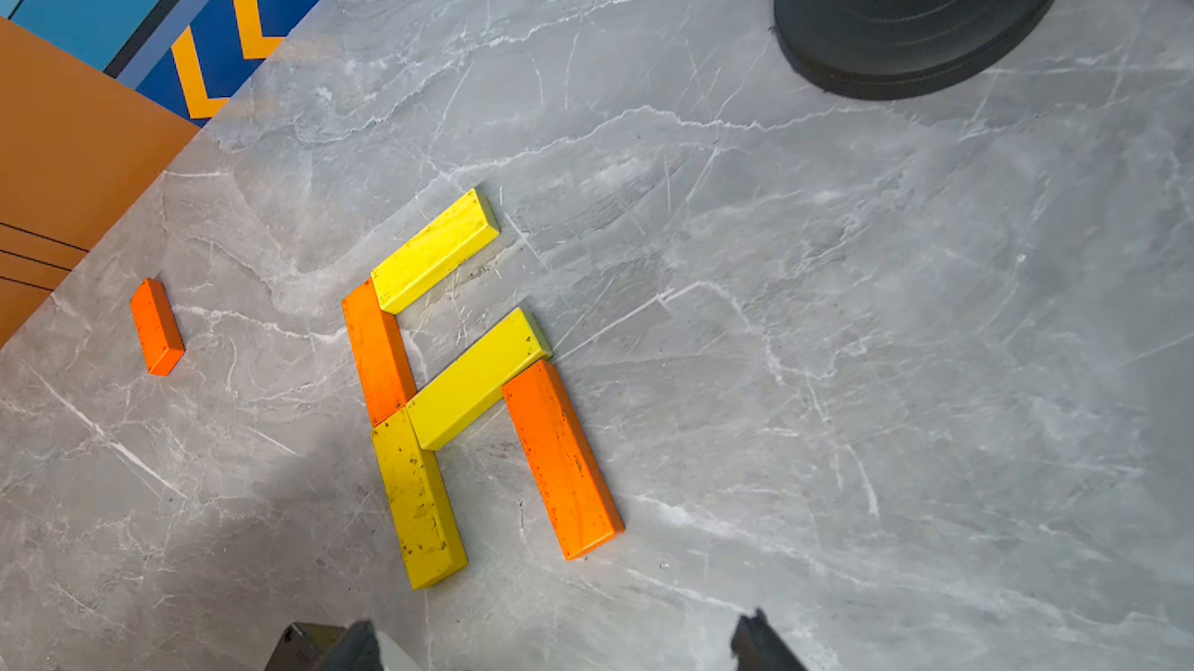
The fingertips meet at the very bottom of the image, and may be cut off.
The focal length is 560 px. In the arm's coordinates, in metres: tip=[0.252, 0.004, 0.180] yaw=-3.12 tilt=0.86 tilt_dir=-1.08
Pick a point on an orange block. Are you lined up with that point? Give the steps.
Orange block: at (578, 502)
Where the gripper would land if lowered vertically: (747, 564)
Offset right in the image ≈ -0.073 m
Offset up in the image ≈ 0.024 m
Image right, in the arm's axes = (cos(yaw), sin(yaw)) = (cos(-3.12), sin(-3.12)) = (-1.000, -0.022)
Image up, in the arm's axes = (-sin(yaw), cos(yaw)) = (0.022, -1.000)
Move = offset right × image right + offset up × image up = -0.073 × (-1.000, -0.022) + 0.024 × (0.022, -1.000) = (0.074, -0.022) m
New position = tip + move = (0.252, 0.004) + (0.074, -0.022) = (0.326, -0.018) m
Length of the move = √(0.074² + (-0.022)²) = 0.077 m
Lined up (within 0.02 m)? 0.077 ≥ 0.02, so no
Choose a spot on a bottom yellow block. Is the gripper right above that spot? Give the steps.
Bottom yellow block: at (413, 478)
Where the gripper would land if lowered vertically: (747, 564)
Offset right in the image ≈ -0.175 m
Offset up in the image ≈ 0.036 m
Image right, in the arm's axes = (cos(yaw), sin(yaw)) = (cos(-3.12), sin(-3.12)) = (-1.000, -0.022)
Image up, in the arm's axes = (-sin(yaw), cos(yaw)) = (0.022, -1.000)
Move = offset right × image right + offset up × image up = -0.175 × (-1.000, -0.022) + 0.036 × (0.022, -1.000) = (0.176, -0.032) m
New position = tip + move = (0.252, 0.004) + (0.176, -0.032) = (0.428, -0.028) m
Length of the move = √(0.176² + (-0.032)²) = 0.179 m
Lined up (within 0.02 m)? 0.179 ≥ 0.02, so no
